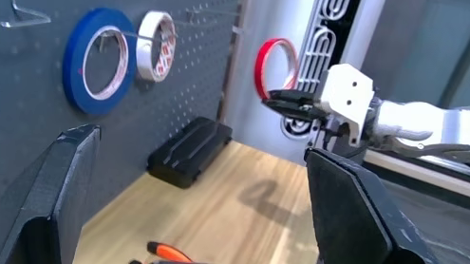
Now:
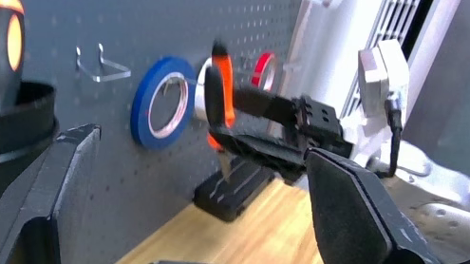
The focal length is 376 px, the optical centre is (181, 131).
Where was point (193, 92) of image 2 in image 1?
[133, 49]
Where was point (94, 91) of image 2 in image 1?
[11, 45]
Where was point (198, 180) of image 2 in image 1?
[151, 148]
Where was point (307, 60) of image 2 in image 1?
[257, 19]
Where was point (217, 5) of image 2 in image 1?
out of view
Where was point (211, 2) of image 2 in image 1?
out of view
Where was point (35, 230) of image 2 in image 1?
on the gripper
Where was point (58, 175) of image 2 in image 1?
on the gripper
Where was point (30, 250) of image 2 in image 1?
on the gripper
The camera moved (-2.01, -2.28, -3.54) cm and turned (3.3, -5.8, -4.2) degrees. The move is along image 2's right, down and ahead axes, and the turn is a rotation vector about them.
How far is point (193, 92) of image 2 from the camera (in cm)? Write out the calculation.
Match in image 1: (133, 49)
Lens distortion: small
With the camera's turn undone = (133, 49) rotated by (-3.3, 5.8, 4.2) degrees = (177, 70)
Disparity in y = 70 - 92 = -22 px
Pixels from centre = 70 - 131 = -61 px
Depth = (focal length × move down - pixels from centre × move ahead) / disparity = (376 × (-2.28) - (-61) × (-3.54)) / (-22) = (-857.28 - 215.94) / (-22) = -1073.22 / (-22) = 48.8 cm
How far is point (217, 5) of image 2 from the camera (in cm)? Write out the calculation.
Match in image 1: out of view, so can't triangulate
Depth ≈ 49.5 cm
